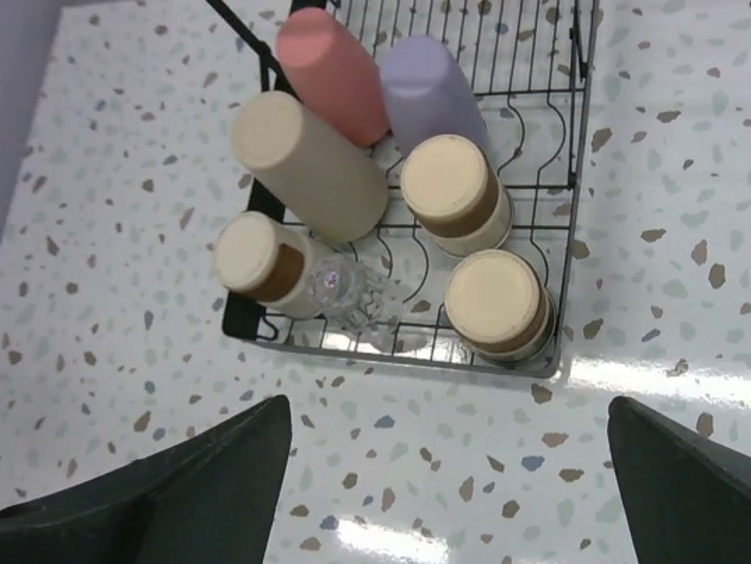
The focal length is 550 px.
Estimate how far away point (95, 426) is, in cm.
58.2
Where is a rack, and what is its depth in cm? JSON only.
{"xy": [520, 52], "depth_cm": 51.5}
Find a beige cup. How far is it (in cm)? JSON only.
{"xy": [266, 259], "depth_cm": 42.2}
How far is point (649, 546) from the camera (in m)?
0.12
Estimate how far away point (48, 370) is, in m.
0.61
